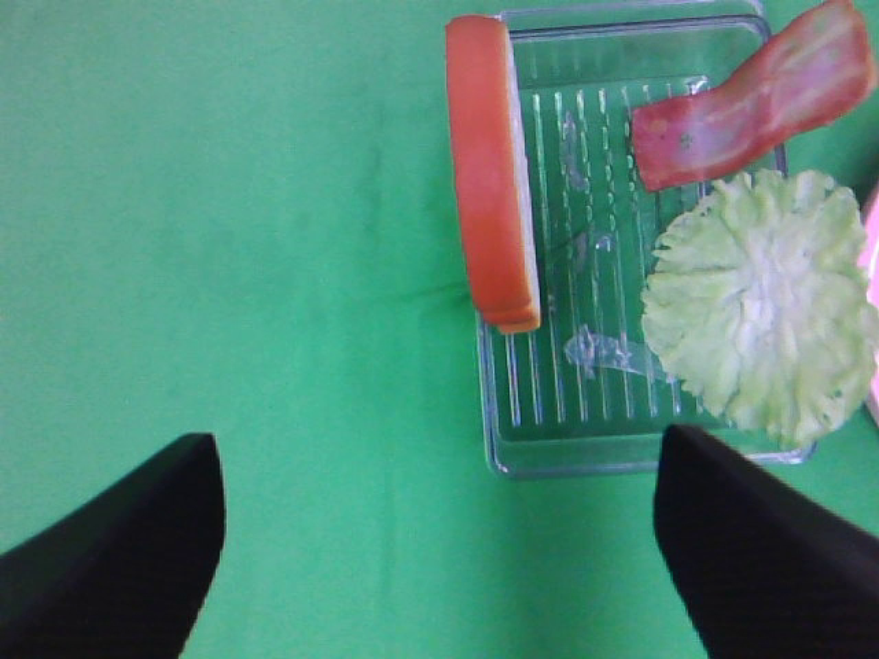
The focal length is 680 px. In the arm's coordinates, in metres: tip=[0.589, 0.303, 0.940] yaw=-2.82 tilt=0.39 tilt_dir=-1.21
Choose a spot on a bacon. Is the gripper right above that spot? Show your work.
Bacon: at (811, 74)
Where the gripper would land: (433, 374)
Offset right in the image ≈ 0.144 m
Offset up in the image ≈ 0.125 m
Image right, in the arm's axes = (cos(yaw), sin(yaw)) = (cos(-2.82), sin(-2.82)) = (-0.949, -0.316)
Image up, in the arm's axes = (-sin(yaw), cos(yaw)) = (0.316, -0.949)
Move = offset right · image right + offset up · image up = 0.144 · (-0.949, -0.316) + 0.125 · (0.316, -0.949) = (-0.097, -0.164) m
Goal = tip + move = (0.589, 0.303) + (-0.097, -0.164) = (0.492, 0.139) m
Length of the move = √((-0.097)² + (-0.164)²) = 0.191 m
Lined up (within 0.02 m)? 0.191 ≥ 0.02, so no
